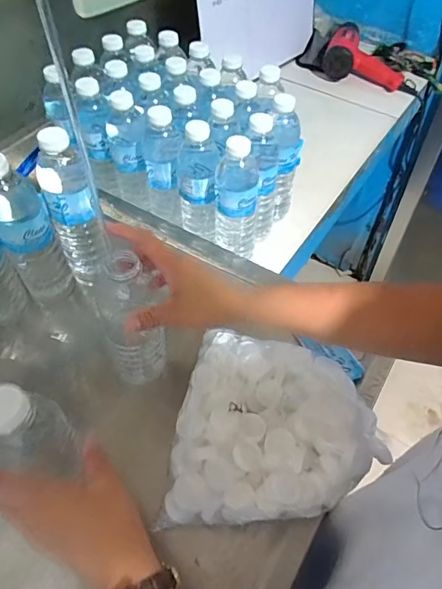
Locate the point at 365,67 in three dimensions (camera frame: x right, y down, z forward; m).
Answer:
(0.340, -0.526, 1.033)

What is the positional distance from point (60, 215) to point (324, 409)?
381 millimetres

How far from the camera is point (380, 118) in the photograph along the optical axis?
0.992 m

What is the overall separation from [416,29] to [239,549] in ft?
4.027

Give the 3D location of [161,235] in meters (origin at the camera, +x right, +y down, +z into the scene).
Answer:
(-0.089, -0.088, 0.696)

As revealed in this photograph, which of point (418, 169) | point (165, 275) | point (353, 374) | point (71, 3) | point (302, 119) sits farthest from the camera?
point (418, 169)

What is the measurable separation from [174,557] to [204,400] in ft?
0.508

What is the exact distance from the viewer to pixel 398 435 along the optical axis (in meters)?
1.375

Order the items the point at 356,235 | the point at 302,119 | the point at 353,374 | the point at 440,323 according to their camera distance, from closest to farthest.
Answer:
1. the point at 440,323
2. the point at 353,374
3. the point at 302,119
4. the point at 356,235

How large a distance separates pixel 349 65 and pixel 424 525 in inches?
40.94

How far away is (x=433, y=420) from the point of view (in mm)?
1342

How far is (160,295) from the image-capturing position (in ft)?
1.389

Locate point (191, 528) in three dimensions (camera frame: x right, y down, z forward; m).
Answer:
(-0.028, 0.240, 0.446)

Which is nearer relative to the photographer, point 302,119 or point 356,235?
point 302,119

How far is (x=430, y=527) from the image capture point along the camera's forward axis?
0.795 ft

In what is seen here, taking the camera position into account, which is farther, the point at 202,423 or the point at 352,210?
the point at 352,210

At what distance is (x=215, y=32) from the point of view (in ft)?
3.015

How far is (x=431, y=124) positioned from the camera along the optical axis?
1211mm

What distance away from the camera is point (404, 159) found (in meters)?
1.307

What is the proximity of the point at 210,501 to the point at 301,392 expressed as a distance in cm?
14.7

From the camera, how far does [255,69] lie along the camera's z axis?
1.024m

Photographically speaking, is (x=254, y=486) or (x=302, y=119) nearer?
(x=254, y=486)

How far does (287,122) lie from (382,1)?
2.421 feet
